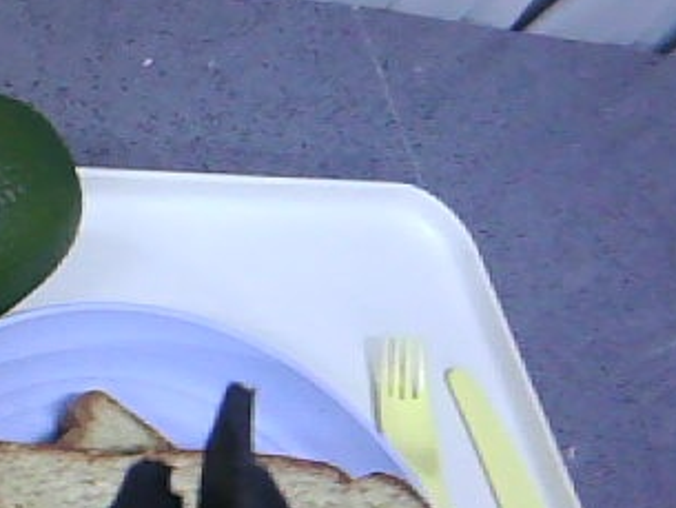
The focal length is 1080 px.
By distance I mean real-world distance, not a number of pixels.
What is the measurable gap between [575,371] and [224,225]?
0.19 metres

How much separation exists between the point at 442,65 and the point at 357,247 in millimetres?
152

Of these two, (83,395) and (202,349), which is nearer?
(83,395)

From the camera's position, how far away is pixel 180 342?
358 millimetres

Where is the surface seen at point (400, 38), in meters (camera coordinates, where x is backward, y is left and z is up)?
(-0.556, -0.030, 0.107)

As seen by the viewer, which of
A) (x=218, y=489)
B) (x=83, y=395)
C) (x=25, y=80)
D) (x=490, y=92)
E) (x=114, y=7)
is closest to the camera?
(x=218, y=489)

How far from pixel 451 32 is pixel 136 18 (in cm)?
19.8

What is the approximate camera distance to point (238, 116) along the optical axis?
1.503ft

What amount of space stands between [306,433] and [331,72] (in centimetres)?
20.2

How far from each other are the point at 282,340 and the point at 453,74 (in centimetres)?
22.0

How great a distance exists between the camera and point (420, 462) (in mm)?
413

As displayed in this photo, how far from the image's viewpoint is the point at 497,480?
0.43 metres

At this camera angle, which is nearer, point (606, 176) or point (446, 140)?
point (446, 140)

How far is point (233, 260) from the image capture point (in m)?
0.41

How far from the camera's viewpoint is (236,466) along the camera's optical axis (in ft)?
0.38

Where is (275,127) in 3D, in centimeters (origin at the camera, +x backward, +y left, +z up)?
(-46.9, 2.7, 5.4)

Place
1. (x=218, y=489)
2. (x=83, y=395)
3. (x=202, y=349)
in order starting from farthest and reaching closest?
(x=202, y=349) → (x=83, y=395) → (x=218, y=489)

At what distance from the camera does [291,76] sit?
492 millimetres

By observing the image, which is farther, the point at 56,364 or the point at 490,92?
the point at 490,92

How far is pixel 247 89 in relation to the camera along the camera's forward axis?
1.541ft

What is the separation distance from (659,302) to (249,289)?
259 mm

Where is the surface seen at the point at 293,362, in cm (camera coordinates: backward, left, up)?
(-36.8, 1.5, -3.7)

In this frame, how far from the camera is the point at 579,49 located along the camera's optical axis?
0.66 m
